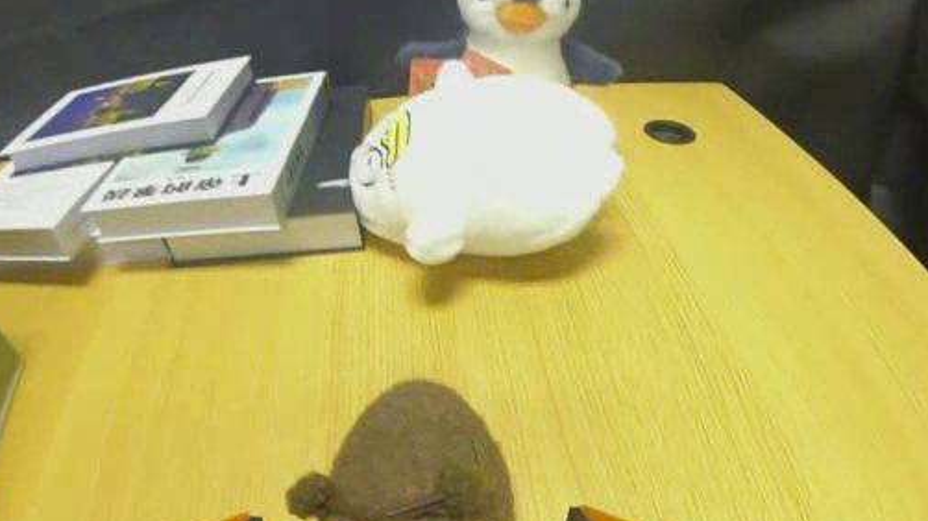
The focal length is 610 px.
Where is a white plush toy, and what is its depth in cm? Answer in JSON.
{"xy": [483, 170], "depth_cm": 38.3}
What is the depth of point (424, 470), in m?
0.228
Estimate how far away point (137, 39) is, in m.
0.673
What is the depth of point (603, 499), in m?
0.273
